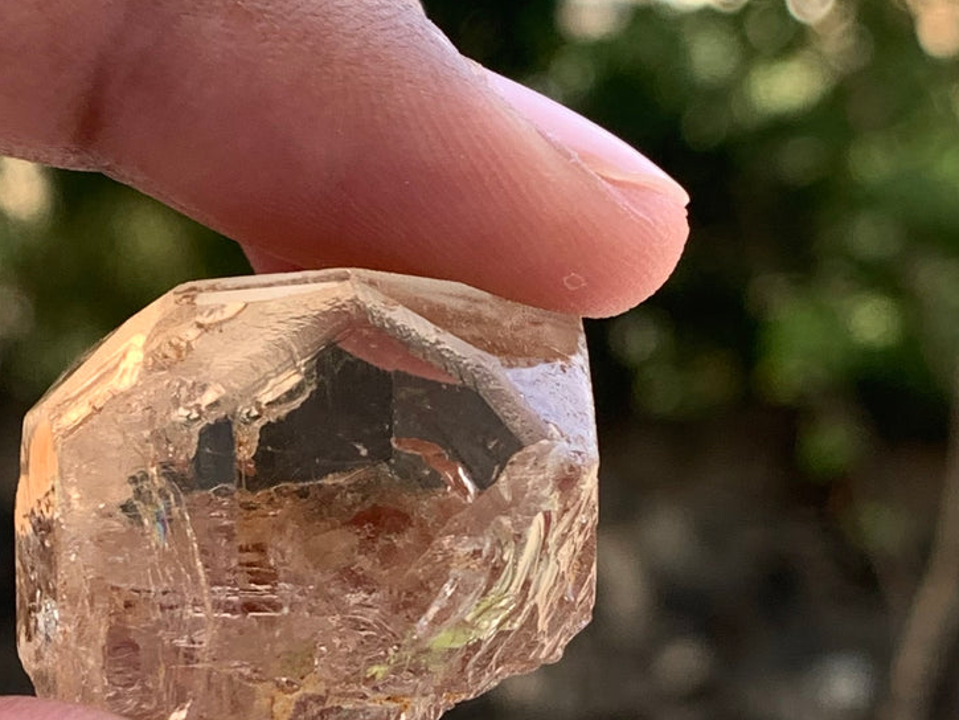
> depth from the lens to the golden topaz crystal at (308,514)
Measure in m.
around 0.102 meters
